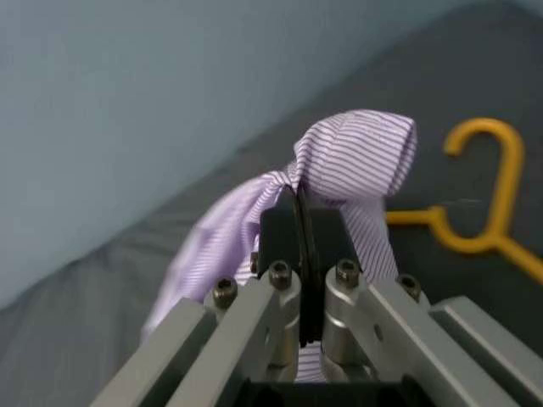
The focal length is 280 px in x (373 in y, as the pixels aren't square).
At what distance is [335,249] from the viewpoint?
0.365 ft

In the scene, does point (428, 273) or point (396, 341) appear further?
point (428, 273)

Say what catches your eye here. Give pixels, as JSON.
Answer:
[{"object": "yellow hanger", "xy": [507, 186]}, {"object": "shirt", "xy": [356, 157]}]

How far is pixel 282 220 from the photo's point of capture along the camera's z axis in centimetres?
12.8

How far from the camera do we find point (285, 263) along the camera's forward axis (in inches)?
3.85

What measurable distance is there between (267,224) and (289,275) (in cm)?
3.4

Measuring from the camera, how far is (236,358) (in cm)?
6.5

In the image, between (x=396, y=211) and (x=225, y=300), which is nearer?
(x=225, y=300)

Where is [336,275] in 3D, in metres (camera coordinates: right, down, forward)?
(0.024, 0.018, 0.097)

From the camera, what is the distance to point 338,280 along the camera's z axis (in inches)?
3.77

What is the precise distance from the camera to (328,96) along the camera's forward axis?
0.516m

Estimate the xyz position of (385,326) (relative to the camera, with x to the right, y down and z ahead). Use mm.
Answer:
(33, 25, 77)

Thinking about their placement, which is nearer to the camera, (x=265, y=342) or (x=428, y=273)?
(x=265, y=342)

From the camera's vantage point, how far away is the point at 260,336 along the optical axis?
76mm

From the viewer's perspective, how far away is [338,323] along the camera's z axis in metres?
0.096

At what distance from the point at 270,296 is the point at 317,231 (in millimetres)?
44

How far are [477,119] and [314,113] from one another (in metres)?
0.249

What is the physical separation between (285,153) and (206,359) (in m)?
0.444
